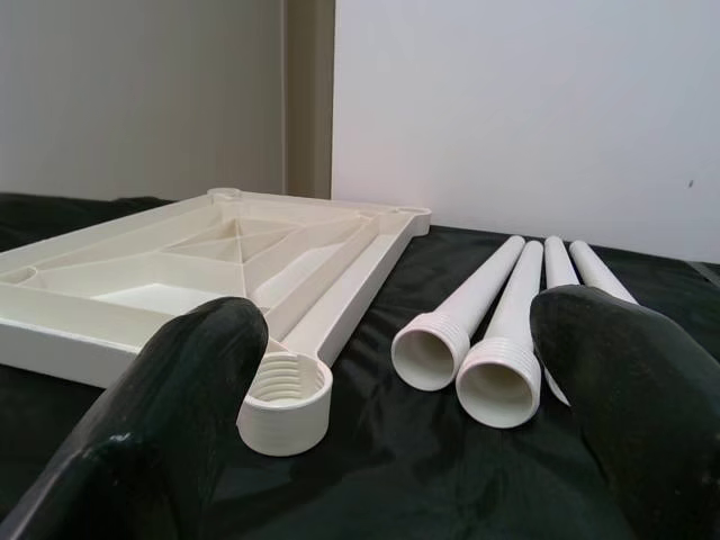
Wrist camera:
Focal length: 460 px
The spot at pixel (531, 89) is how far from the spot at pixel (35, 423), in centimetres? Roughly 60.3 centimetres in a straight line.
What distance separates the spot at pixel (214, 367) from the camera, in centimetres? I'd estimate 7.3 centimetres.
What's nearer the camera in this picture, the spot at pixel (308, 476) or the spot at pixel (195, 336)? The closer one is the spot at pixel (195, 336).
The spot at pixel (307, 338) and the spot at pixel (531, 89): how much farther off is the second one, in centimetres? Close to 29.1 centimetres.
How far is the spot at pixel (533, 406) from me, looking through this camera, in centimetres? Roughly 23.4 centimetres from the viewpoint.
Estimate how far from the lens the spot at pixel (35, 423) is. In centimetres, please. 23.0 centimetres.
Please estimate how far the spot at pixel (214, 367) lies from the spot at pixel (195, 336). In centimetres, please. Close to 0.6 centimetres.
